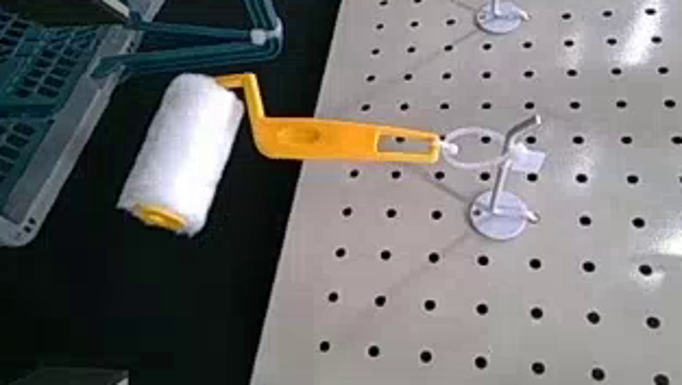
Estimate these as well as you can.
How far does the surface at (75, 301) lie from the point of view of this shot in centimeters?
33.5cm
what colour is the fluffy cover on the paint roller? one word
white
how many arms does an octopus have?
an octopus has eight arms.
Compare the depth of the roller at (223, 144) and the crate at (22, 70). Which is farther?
The crate
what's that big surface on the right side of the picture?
it's a light-coloured pegboard with rows of dark holes.
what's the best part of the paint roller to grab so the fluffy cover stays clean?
the plastic handle
